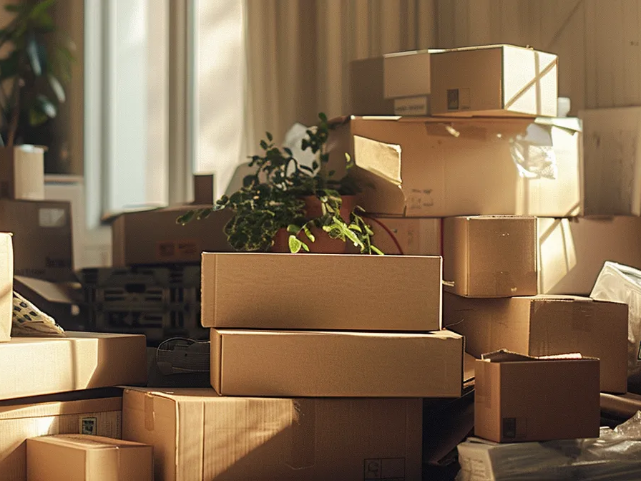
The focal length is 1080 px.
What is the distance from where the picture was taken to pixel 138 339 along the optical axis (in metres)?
2.54

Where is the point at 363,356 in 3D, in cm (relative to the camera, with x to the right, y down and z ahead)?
(9, 24, 227)

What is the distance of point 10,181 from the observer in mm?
3722

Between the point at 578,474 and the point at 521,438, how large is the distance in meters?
0.13

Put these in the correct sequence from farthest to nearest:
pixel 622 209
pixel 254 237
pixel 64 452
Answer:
pixel 622 209 > pixel 254 237 > pixel 64 452

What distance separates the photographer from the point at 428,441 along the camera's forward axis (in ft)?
8.28

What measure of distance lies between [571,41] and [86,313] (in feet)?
5.70

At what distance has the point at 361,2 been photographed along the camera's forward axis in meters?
3.74

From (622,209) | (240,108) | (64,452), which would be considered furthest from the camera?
(240,108)

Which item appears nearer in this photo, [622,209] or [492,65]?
[492,65]

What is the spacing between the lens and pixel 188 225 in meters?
3.43

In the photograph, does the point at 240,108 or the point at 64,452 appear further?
the point at 240,108

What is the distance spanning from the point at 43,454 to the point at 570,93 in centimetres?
197

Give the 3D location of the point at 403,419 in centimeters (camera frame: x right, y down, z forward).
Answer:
(18, 38, 234)

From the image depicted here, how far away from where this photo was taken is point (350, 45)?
3.81 m

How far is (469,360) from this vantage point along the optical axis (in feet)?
8.55

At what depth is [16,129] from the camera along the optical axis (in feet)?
15.0

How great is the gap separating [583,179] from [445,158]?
506 millimetres

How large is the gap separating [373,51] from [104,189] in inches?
60.2

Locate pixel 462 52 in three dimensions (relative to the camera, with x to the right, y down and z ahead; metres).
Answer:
(0.35, -0.47, 2.72)

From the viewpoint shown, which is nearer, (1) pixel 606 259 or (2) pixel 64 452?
(2) pixel 64 452

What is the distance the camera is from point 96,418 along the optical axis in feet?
7.95

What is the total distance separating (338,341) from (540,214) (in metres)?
0.87
